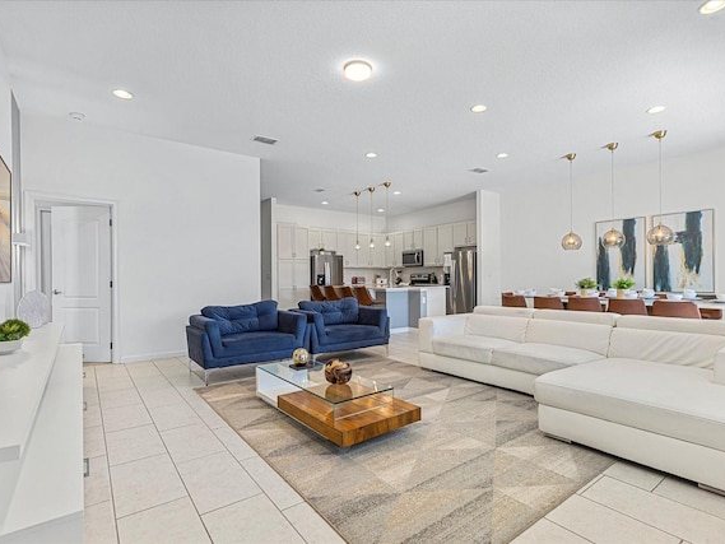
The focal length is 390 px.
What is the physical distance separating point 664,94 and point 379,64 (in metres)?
2.94

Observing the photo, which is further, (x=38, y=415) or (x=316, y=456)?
(x=316, y=456)

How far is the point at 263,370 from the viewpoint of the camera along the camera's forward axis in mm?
3748

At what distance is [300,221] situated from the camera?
10.1m

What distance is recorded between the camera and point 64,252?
5.03 metres

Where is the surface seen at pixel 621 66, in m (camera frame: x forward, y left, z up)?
(3.31, -2.25, 1.78)

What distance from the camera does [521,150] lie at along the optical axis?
18.3ft

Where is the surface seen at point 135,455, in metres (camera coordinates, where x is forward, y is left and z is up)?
(2.57, 1.48, -1.20)

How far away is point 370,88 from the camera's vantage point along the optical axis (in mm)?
3761

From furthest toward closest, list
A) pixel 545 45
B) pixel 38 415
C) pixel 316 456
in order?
pixel 545 45 > pixel 316 456 > pixel 38 415

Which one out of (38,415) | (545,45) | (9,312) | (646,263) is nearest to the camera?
(38,415)

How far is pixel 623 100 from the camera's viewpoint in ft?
12.9

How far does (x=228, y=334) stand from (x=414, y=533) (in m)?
3.37

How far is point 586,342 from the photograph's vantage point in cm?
352

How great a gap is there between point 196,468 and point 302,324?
7.80ft

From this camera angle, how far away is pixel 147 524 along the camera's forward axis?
1862 millimetres

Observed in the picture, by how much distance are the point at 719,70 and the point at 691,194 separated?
10.1 feet

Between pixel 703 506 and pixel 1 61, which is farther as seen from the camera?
pixel 1 61

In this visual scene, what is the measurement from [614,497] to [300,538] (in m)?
1.61

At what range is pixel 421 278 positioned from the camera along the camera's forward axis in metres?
10.1

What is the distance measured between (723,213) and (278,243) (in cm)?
820

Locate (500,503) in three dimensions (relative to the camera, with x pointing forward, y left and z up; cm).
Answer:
(196, -71, -119)

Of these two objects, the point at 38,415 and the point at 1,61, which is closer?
the point at 38,415
